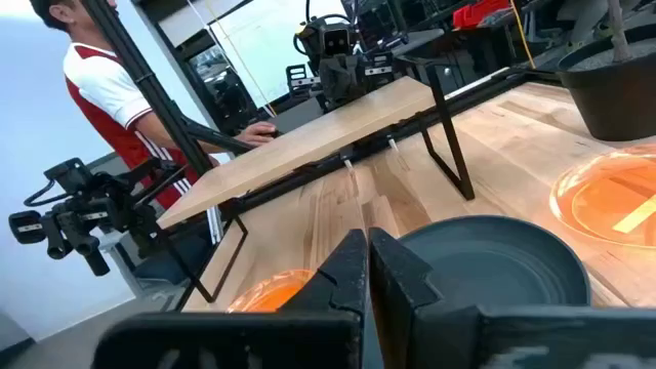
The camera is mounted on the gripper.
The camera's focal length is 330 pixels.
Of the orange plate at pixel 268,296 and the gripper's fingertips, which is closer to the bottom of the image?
The orange plate at pixel 268,296
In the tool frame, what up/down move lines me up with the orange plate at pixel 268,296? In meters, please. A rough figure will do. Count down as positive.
0.24
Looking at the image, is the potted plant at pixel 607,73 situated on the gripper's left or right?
right
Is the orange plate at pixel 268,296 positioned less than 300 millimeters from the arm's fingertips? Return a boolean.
False
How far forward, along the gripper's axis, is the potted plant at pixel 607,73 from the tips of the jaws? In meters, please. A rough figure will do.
0.27
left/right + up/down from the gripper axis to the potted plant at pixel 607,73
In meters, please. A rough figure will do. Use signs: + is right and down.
0.28, -0.04
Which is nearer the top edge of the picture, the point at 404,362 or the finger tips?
The finger tips
